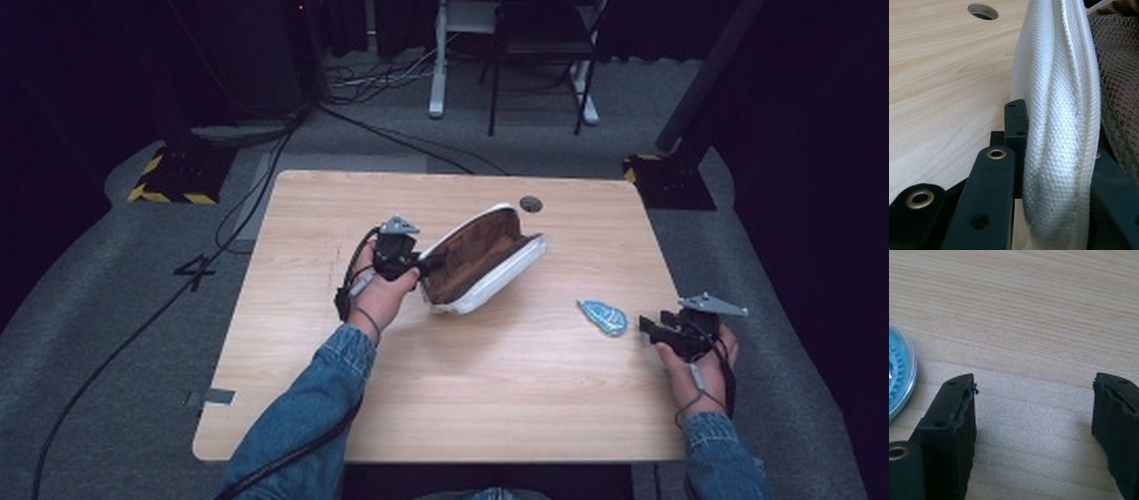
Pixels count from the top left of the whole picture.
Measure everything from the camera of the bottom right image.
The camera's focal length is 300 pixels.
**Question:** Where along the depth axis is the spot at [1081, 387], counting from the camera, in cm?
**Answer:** around 12.3 centimeters

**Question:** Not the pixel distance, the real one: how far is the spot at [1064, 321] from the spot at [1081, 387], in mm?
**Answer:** around 35 millimeters

